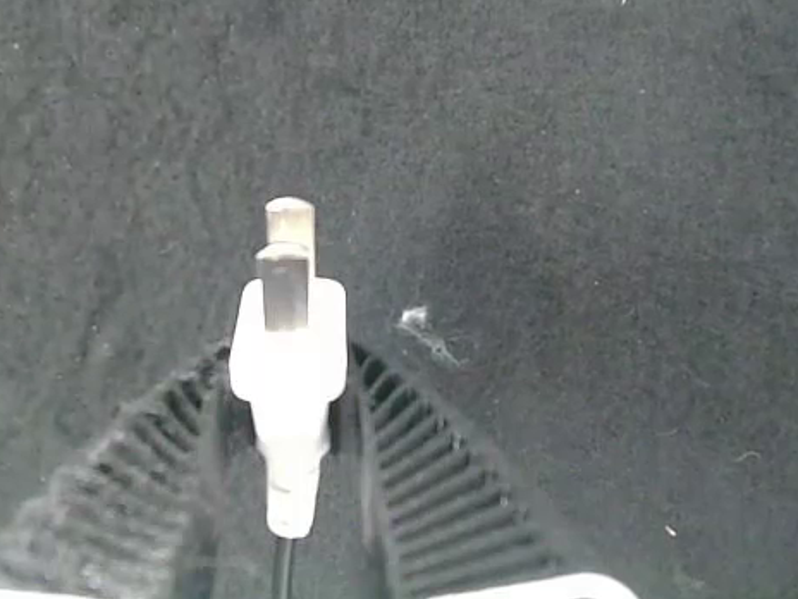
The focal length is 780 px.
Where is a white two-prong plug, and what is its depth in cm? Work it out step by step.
Pixel: (288, 360)
Opposite edges: (231, 357), (344, 379)
Apparent span = sqrt((344 - 231)**2 + (379 - 357)**2) = 115 px
True span ~ 1.7 cm
Depth = focal length * true span / apparent span = 780 * 1.7 / 115 = 11.5 cm
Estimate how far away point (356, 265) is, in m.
0.18
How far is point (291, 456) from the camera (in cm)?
11.7
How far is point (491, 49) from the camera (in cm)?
18.1
